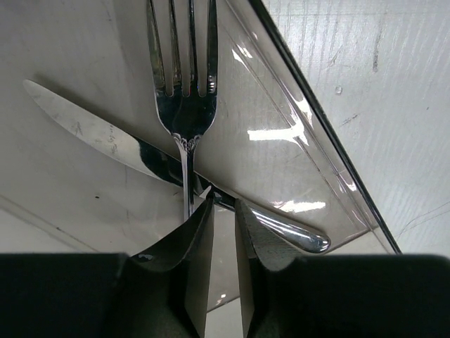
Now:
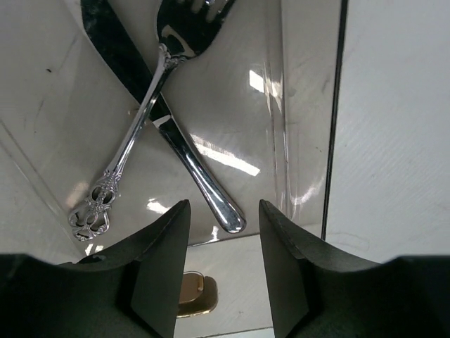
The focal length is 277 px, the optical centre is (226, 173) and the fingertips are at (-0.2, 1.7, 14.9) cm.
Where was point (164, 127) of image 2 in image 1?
[211, 195]
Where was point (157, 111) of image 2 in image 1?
[198, 186]
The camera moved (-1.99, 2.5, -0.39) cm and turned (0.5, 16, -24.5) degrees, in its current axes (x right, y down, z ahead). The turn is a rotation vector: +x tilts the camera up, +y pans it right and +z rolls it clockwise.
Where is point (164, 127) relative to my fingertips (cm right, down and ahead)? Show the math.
Match in image 1: (211, 195)
Lens distortion: small
Corrected for the turn = (211, 195) rotated by (-0.5, -16, 24.5) degrees = (123, 173)
Shift in y = 173 - 127 = 46 px
Pixels from centre = 173 - 173 = 0 px
Depth = (focal length * move down - pixels from centre * move ahead) / shift = (277 * 2.5 - 0 * (-0.39)) / 46 = (692.5 - 0) / 46 = 692.5 / 46 = 15.1 cm
Right of the camera = (x - centre x) * depth / focal length = (164 - 226) * 15.1 / 277 = -3.4 cm
Down from the camera = (y - centre y) * depth / focal length = (127 - 173) * 15.1 / 277 = -2.5 cm
From the fingertips = (right, down, depth) - fingertips = (-3.4, -2.5, 15.1) - (-0.2, 1.7, 14.9) = (-3.2, -4.2, 0.2) cm
Would closing now pinch that exact spot? no
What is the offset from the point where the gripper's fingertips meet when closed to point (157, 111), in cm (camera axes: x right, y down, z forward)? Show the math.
Match in image 1: (198, 186)
Lens distortion: small
Corrected for the turn = (198, 186) rotated by (-0.5, -16, 24.5) degrees = (114, 158)
Shift in y = 158 - 111 = 47 px
Pixels from centre = 158 - 173 = -15 px
Depth = (focal length * move down - pixels from centre * move ahead) / shift = (277 * 2.5 - (-15) * (-0.39)) / 47 = (692.5 - 5.85) / 47 = 686.65 / 47 = 14.6 cm
Right of the camera = (x - centre x) * depth / focal length = (157 - 226) * 14.6 / 277 = -3.6 cm
Down from the camera = (y - centre y) * depth / focal length = (111 - 173) * 14.6 / 277 = -3.3 cm
From the fingertips = (right, down, depth) - fingertips = (-3.6, -3.3, 14.6) - (-0.2, 1.7, 14.9) = (-3.4, -5.0, -0.3) cm
Would closing now pinch that exact spot? no
